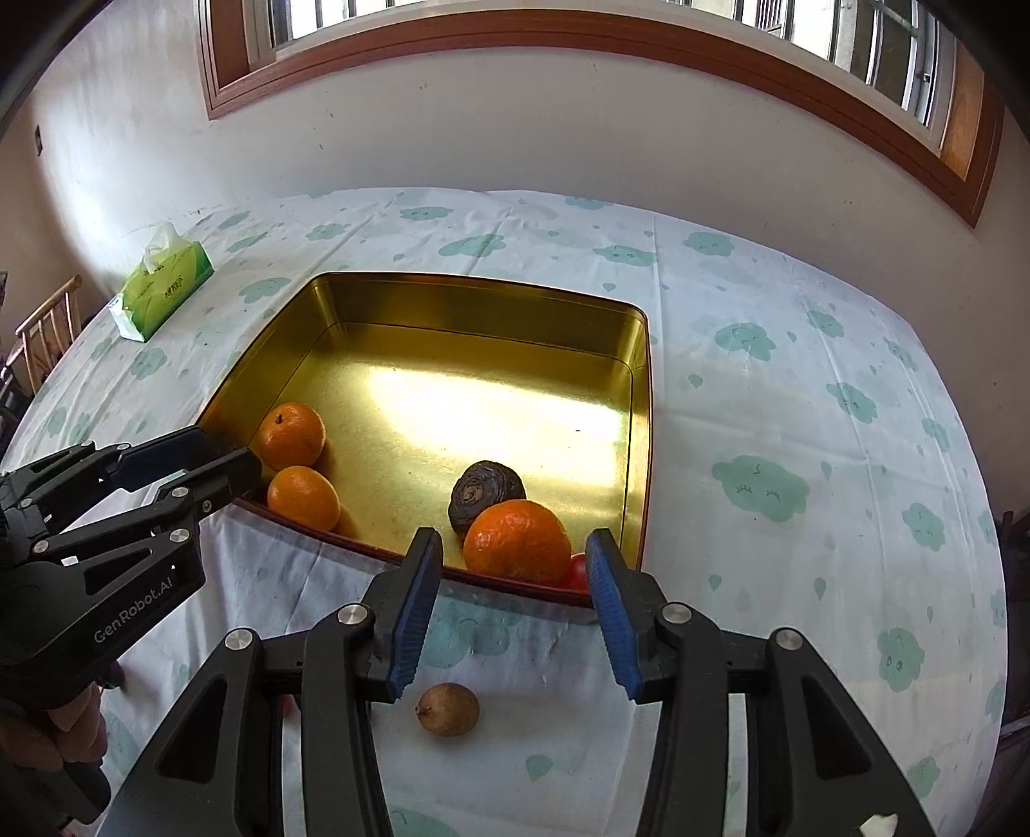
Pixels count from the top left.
As the crow flies, the red tomato at pixel x=573, y=577 to the orange at pixel x=516, y=539 is 1 in.
The red tomato has a depth from the camera of 6 in.
From where the picture was taken, the orange at pixel x=516, y=539 is about 6 in away.
